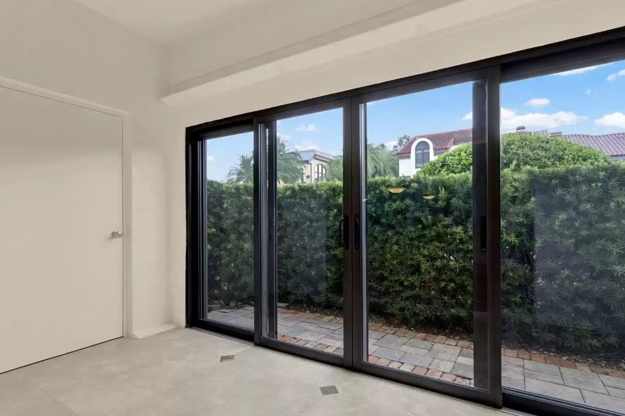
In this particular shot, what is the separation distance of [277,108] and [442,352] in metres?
2.24

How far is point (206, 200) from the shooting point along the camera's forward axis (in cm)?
348

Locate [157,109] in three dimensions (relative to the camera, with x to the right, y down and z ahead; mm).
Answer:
(-1527, -978, 3388)

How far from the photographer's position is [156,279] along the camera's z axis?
3378mm

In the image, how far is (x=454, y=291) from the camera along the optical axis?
81.9 inches

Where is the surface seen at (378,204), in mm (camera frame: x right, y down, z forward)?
(478, -22, 2343)

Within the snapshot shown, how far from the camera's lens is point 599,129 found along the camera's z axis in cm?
174

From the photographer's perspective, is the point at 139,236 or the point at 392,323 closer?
the point at 392,323

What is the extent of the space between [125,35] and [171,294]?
2487 mm

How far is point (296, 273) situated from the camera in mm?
2802

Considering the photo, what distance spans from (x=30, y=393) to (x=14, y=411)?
0.21 meters

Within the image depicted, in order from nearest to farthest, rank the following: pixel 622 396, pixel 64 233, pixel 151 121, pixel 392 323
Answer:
pixel 622 396
pixel 392 323
pixel 64 233
pixel 151 121

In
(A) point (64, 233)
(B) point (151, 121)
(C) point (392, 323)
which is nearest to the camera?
(C) point (392, 323)

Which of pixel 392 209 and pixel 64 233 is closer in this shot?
pixel 392 209

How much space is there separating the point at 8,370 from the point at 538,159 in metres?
3.81

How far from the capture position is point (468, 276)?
202cm

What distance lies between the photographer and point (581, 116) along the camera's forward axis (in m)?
1.78

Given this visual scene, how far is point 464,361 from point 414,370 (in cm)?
33

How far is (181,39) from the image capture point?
10.5 feet

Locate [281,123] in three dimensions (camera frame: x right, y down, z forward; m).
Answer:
(-0.26, -0.72, 2.88)

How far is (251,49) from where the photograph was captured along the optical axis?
8.76 ft

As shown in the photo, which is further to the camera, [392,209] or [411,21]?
[392,209]

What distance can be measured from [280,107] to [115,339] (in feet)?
8.44
